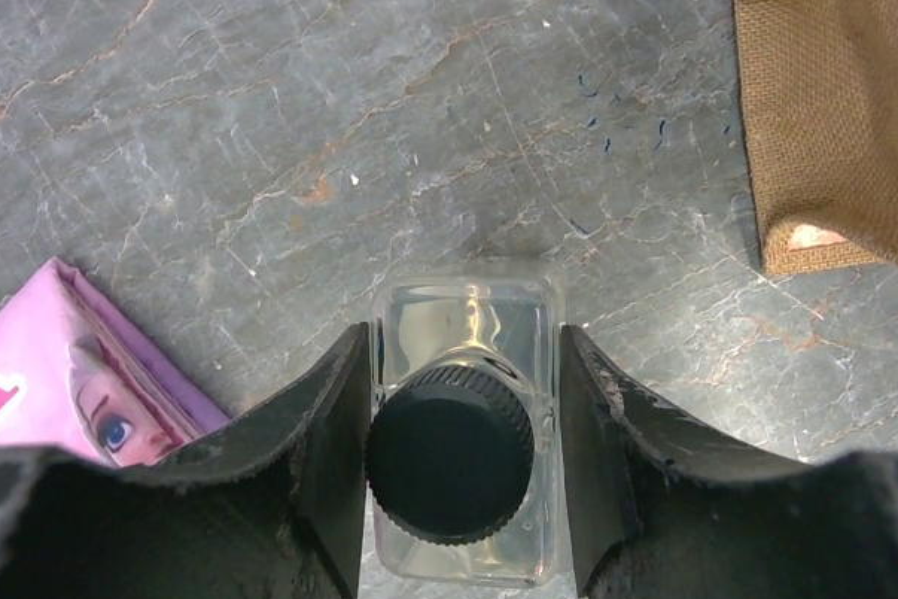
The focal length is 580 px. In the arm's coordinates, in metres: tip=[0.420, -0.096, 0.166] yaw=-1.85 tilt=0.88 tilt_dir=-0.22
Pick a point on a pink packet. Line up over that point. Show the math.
Pink packet: at (84, 385)
Going straight down, the gripper lands at: (468, 336)
Gap right in the picture ≈ -0.186 m
Gap up in the picture ≈ -0.038 m
Picture right, in the arm's axes = (cos(yaw), sin(yaw)) = (cos(-1.85), sin(-1.85)) = (-0.276, -0.961)
Picture up, in the arm's axes = (-sin(yaw), cos(yaw)) = (0.961, -0.276)
Move = gap right * picture right + gap up * picture up = -0.186 * (-0.276, -0.961) + (-0.038) * (0.961, -0.276) = (0.015, 0.189) m
Target = tip + move = (0.420, -0.096) + (0.015, 0.189) = (0.435, 0.093) m
Distance to move = sqrt(0.015^2 + 0.189^2) = 0.190 m
Lined up already (within 0.02 m)? 0.190 >= 0.02, so no
